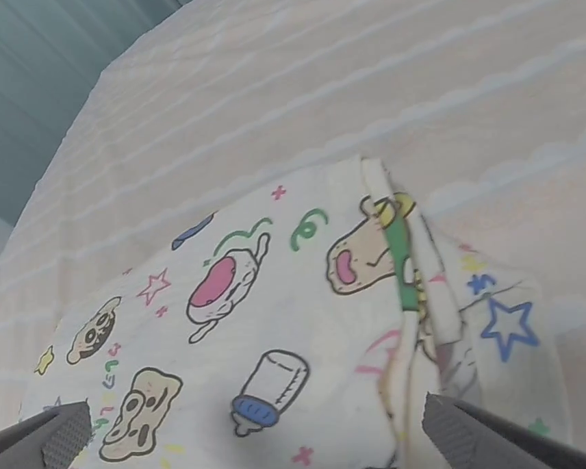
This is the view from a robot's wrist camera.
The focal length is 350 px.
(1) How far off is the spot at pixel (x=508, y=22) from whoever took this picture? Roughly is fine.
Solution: About 230mm
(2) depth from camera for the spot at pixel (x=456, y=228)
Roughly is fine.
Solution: About 171mm
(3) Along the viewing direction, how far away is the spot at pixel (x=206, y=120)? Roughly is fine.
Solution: About 381mm
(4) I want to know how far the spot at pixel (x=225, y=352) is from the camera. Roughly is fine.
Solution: About 145mm
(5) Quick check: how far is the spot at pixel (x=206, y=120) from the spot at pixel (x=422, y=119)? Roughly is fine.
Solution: About 248mm
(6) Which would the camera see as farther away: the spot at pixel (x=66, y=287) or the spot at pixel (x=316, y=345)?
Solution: The spot at pixel (x=66, y=287)
